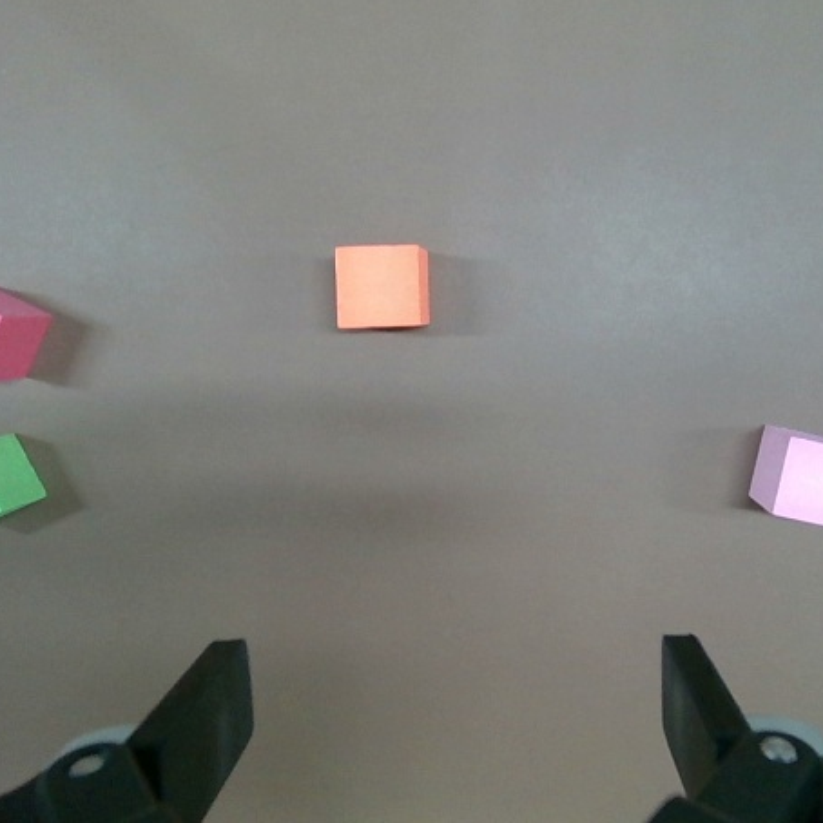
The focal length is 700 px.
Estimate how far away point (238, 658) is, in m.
0.14
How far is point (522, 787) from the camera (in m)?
0.62
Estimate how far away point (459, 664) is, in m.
0.61
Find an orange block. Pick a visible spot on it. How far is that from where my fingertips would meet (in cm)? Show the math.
Where the fingertips would meet: at (458, 646), depth ≈ 16.4 cm
Orange block: at (381, 280), depth ≈ 51.5 cm
Ahead = object depth - fingertip depth = 51.5 - 16.4 = 35.1 cm
Right of the fingertips ≈ -8.0 cm
Down from the fingertips ≈ -14.1 cm
Distance = √(ahead² + right² + down²) = √(35.1² + (-8.0)² + (-14.1)²) = 38.7 cm
